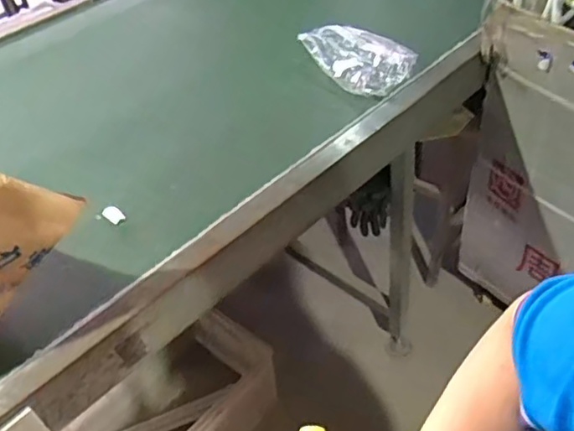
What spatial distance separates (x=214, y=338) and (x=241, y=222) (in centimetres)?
83.7

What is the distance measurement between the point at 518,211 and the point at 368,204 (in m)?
0.382

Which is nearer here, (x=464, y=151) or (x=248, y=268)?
(x=248, y=268)

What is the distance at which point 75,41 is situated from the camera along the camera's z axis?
1.656 m

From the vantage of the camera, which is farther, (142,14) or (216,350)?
(216,350)

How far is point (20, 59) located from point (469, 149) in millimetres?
1230

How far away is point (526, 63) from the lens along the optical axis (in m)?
1.213

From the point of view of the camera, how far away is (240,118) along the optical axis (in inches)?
67.36

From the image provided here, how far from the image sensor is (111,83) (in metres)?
1.655

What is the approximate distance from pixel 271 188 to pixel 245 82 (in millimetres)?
688

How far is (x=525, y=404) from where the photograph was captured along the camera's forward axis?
0.380 m

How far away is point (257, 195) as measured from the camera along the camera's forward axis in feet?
3.336

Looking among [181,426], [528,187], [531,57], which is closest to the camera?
[531,57]

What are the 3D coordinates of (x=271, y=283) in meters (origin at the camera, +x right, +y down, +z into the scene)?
(-0.049, 0.220, 1.956)

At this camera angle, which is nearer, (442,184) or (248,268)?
(248,268)

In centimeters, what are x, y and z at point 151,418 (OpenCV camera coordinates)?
(-40.4, 60.3, 178.8)

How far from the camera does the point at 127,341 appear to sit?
34.59 inches

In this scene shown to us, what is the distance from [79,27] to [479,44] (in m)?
1.070

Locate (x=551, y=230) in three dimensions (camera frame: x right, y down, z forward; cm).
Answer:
(60.2, 3.3, 136.4)

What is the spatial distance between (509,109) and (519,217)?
0.920 ft

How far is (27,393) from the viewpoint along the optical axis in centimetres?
77.5

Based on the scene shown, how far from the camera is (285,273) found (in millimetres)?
1976

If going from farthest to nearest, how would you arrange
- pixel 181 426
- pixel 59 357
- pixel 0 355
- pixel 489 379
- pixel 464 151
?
pixel 181 426 > pixel 464 151 > pixel 0 355 > pixel 59 357 > pixel 489 379
